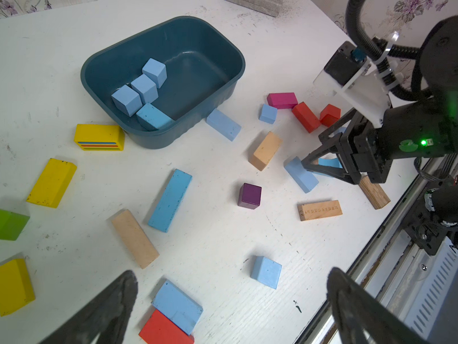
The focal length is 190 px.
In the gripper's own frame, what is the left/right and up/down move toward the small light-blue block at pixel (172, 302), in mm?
left 76mm / down 159mm
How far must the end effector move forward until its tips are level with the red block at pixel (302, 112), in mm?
346mm
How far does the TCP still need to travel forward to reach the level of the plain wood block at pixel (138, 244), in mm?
124mm
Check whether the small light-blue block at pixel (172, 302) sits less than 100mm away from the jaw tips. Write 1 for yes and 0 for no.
0
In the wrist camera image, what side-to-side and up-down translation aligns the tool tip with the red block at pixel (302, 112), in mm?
right 145mm / up 4mm
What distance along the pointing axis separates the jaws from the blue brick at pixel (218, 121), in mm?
289mm
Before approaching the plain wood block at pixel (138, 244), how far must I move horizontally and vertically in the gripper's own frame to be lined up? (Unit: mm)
left 126mm / down 111mm
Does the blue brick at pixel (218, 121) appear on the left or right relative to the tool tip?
left
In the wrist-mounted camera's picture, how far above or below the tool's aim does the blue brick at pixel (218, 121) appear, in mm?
up 2mm
